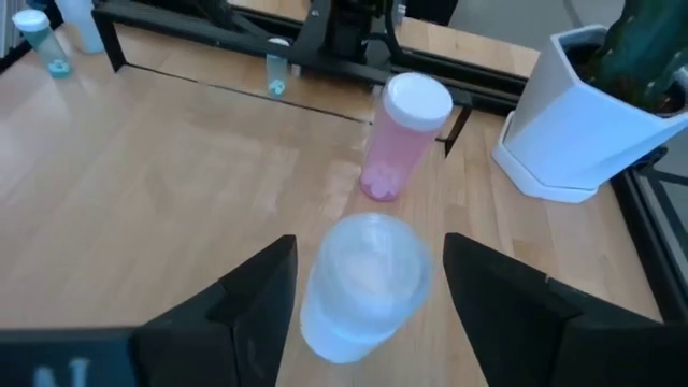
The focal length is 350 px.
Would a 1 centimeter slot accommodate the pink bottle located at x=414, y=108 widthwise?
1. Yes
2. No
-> 2.
